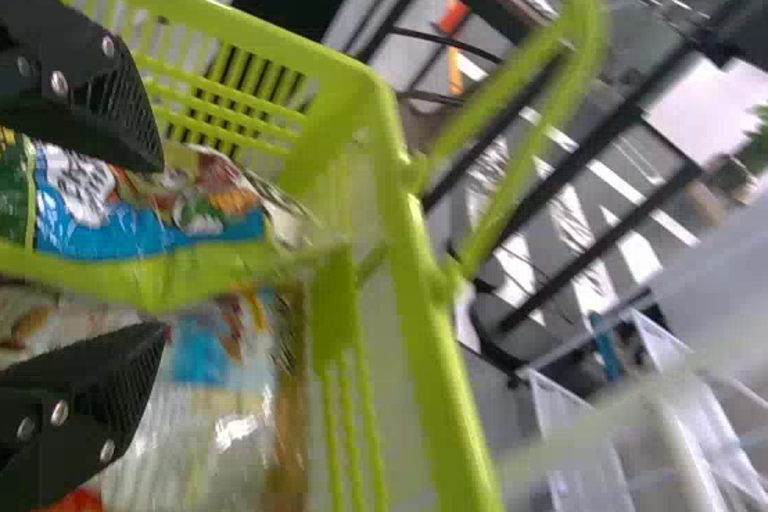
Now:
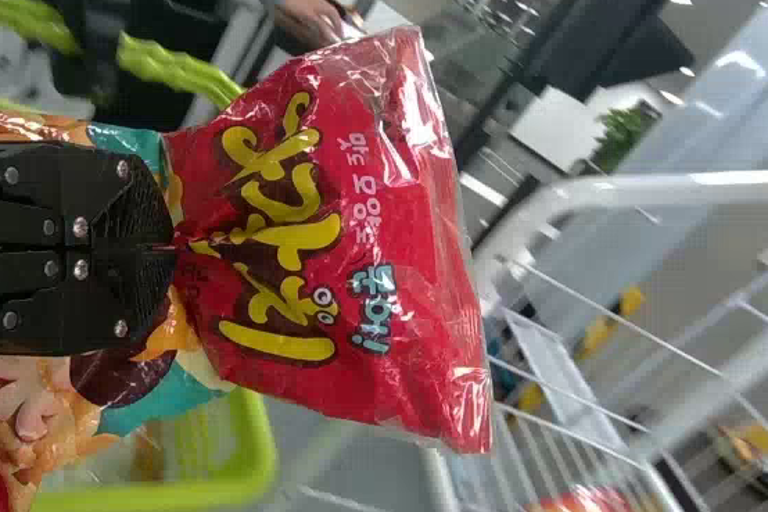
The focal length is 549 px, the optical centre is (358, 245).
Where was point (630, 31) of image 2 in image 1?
out of view
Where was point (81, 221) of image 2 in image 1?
moved
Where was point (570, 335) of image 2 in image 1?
[702, 348]
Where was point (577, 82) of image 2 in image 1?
out of view
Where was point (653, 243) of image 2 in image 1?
out of view
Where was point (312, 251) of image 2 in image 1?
out of view
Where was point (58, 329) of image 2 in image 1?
on the gripper
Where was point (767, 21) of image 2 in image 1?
out of view
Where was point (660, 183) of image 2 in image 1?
out of view
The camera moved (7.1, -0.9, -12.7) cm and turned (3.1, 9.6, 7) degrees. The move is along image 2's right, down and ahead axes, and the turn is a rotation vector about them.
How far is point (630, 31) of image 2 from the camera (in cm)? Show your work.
Same point in image 1: out of view, so can't triangulate
Estimated depth ~ 153.9 cm
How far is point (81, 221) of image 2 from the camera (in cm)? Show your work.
Same point in image 1: it moved, so can't triangulate
Estimated depth ~ 13.4 cm
